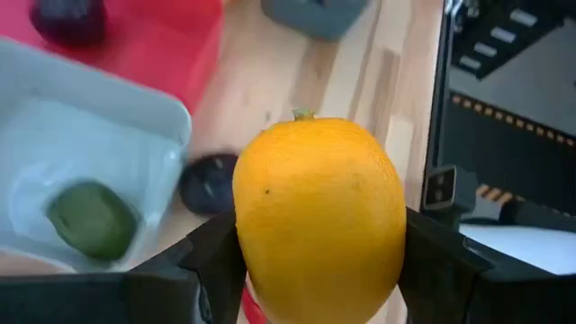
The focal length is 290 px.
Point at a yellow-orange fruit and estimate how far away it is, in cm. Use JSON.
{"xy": [317, 220], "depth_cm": 7.4}
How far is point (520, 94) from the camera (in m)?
1.641
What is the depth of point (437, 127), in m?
0.372
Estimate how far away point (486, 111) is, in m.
1.542
